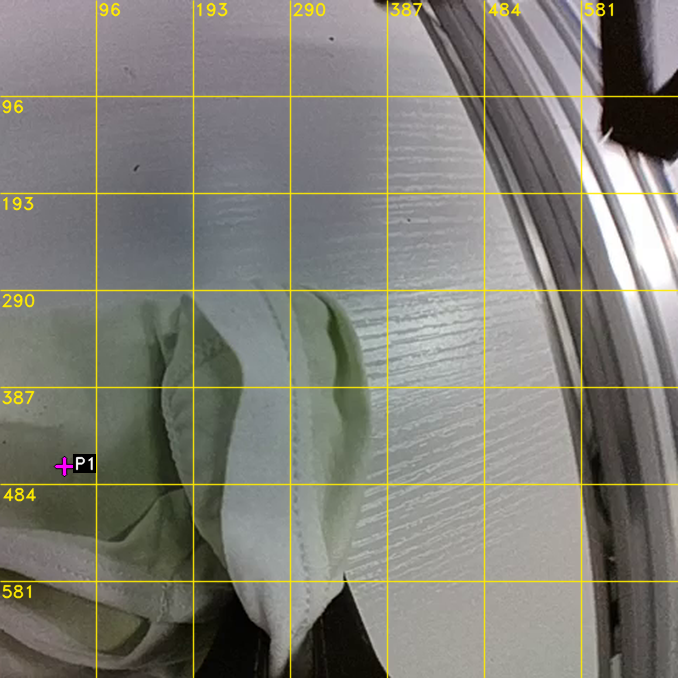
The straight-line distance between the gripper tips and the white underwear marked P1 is 5 cm.
